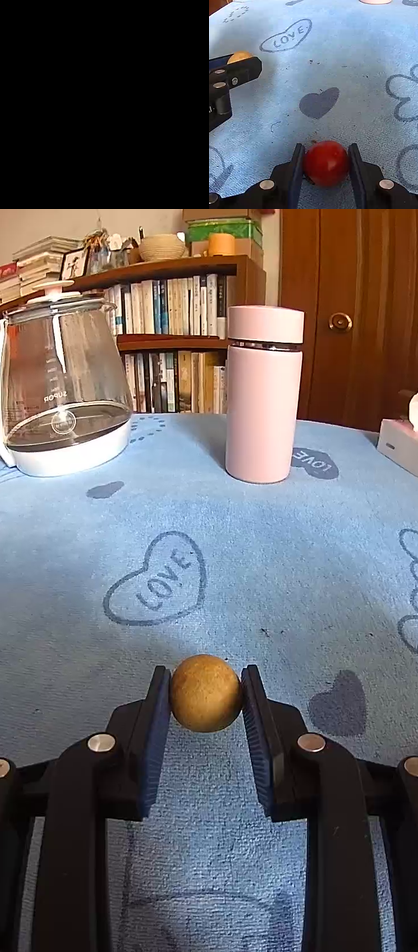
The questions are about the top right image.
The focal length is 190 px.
From the look of it, the point at <301, 115> is 6in from the camera.
Weighing the point at <396, 80> against the red tomato-like fruit at <326, 167> for camera distance, the nearer is the red tomato-like fruit at <326, 167>.
The red tomato-like fruit at <326, 167> and the point at <226, 130> are 4in apart.
The distance from the camera to the point at <226, 130> is 6in.
Looking through the camera, the point at <266, 72> is about 8in away.
In this image, the depth of the point at <348, 144> is roughly 5in.
